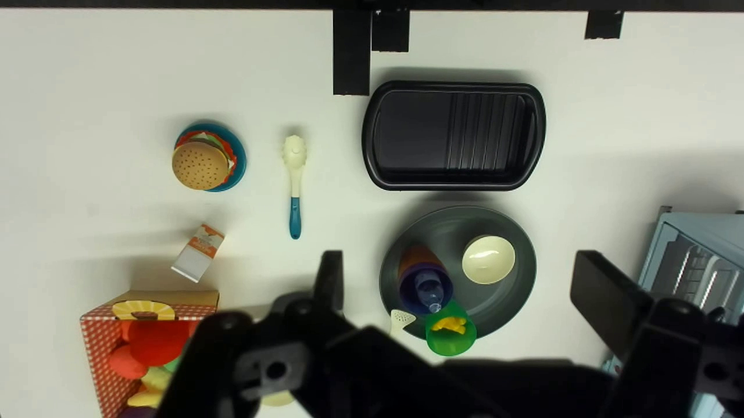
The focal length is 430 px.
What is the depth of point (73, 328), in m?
0.699
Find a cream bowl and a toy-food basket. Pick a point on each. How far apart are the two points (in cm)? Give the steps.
Cream bowl: at (487, 260), depth ≈ 65.7 cm
Toy-food basket: at (95, 359), depth ≈ 61.5 cm
Gap across the image ≈ 59.3 cm
Depth gap = 65.7 − 61.5 = 4.2 cm
Total distance = √(gap across the image² + depth gap²) = √(59.3² + 4.2²) = 59.4 cm
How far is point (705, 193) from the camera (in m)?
0.687
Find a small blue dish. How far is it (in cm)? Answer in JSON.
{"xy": [237, 147], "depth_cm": 59.4}
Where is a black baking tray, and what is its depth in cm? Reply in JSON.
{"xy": [410, 130], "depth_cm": 60.7}
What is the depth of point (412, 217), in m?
0.669
